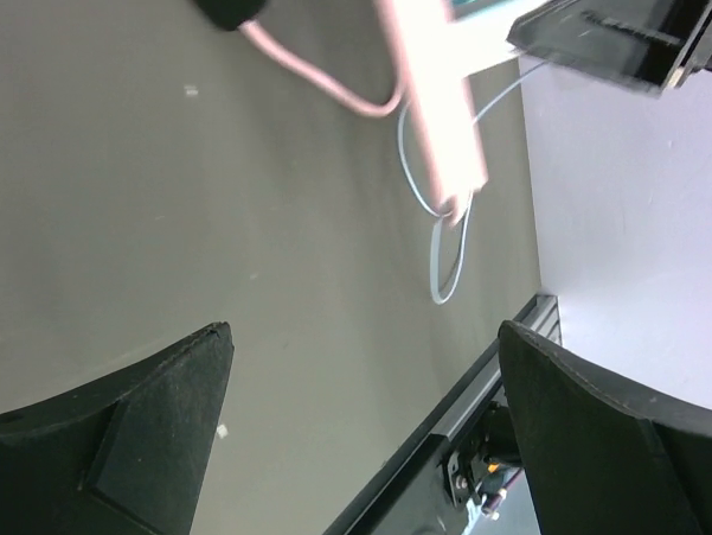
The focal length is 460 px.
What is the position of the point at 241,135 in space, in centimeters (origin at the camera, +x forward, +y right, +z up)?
(26.9, -6.7, 7.6)

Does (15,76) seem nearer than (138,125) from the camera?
Yes

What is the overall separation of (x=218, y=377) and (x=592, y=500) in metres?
0.101

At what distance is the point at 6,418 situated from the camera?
0.076 m

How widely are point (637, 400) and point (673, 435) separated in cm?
2.1

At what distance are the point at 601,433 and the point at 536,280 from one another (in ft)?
2.091

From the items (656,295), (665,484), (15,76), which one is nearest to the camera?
(665,484)

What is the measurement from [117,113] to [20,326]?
103mm

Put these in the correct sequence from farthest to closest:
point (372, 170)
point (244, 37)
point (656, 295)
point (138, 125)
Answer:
point (656, 295)
point (372, 170)
point (244, 37)
point (138, 125)

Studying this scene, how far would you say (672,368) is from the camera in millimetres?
682

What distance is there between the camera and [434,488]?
1.449ft

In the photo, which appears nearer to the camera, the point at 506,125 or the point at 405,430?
the point at 405,430

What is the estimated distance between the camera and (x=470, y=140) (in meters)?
0.244

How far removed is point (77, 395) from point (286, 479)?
23.9cm

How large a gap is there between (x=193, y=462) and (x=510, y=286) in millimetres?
538

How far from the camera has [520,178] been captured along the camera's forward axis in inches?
24.55

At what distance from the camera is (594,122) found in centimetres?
63.0

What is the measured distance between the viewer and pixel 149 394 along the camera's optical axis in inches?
3.73

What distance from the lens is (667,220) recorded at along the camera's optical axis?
24.30 inches

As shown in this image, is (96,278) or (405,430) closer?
(96,278)

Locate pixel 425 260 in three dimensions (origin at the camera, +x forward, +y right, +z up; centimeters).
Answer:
(43.3, 6.5, 0.7)

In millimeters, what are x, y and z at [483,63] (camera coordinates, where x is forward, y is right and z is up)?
(229, 64, 101)

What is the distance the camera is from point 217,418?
5.41 inches
